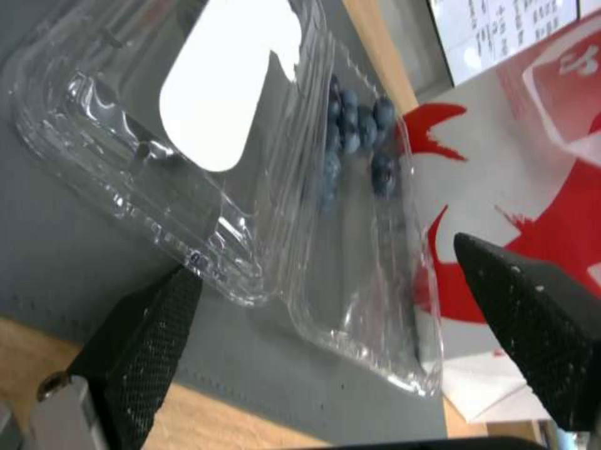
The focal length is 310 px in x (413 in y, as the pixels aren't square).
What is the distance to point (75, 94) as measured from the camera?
10.0 cm

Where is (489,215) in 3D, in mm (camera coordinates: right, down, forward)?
(195, -10, 307)

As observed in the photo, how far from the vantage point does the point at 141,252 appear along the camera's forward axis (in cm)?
10.6

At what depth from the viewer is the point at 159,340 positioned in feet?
0.290

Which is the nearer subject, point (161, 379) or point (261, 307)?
point (161, 379)

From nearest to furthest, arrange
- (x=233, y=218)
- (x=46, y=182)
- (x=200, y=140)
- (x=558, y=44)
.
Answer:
(x=46, y=182), (x=200, y=140), (x=233, y=218), (x=558, y=44)

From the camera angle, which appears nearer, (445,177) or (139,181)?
(139,181)

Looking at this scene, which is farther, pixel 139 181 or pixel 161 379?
pixel 139 181

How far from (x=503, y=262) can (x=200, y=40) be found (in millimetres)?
120

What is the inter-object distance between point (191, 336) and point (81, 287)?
3.9 cm

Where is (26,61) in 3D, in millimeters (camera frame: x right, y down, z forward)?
(-82, -38, 91)

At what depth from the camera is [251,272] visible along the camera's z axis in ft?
0.484

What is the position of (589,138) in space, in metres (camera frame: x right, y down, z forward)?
(0.228, -0.053, 0.235)

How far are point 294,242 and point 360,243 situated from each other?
0.090m

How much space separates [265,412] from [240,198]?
3.01 inches

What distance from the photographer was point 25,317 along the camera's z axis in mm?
78

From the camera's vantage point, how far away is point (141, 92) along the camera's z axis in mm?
120

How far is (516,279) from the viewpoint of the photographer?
0.274 ft

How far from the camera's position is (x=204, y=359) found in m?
0.117

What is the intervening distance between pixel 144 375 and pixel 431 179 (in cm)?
36.5

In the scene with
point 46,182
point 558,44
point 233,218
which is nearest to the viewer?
point 46,182

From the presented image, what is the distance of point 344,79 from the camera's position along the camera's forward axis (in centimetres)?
31.5

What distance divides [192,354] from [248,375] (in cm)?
2.9
